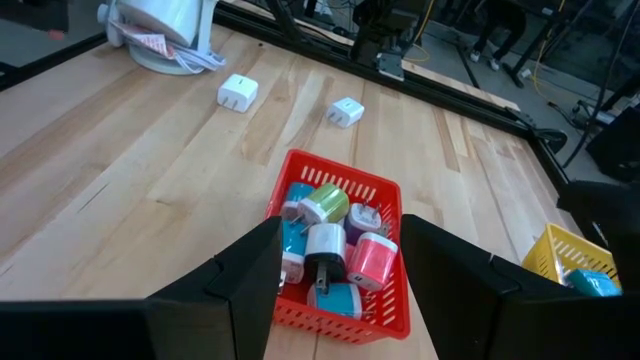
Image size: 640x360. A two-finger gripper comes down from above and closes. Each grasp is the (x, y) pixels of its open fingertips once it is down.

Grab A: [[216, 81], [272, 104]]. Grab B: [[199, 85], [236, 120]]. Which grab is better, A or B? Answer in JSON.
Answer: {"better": "A", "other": "slips"}

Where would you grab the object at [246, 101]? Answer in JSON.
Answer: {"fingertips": [[213, 85], [264, 111]]}

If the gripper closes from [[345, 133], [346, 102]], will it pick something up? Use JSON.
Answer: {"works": true}

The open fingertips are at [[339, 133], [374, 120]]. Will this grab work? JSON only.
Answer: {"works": false, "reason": "slips"}

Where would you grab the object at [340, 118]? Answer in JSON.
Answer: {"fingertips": [[317, 113], [367, 115]]}

